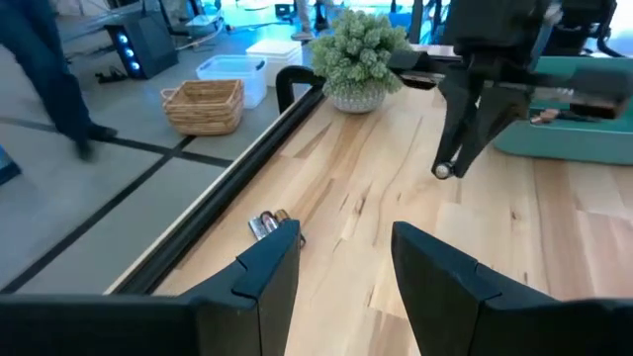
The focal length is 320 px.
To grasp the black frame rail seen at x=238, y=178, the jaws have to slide left.
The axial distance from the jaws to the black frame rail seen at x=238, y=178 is 10.8 inches.
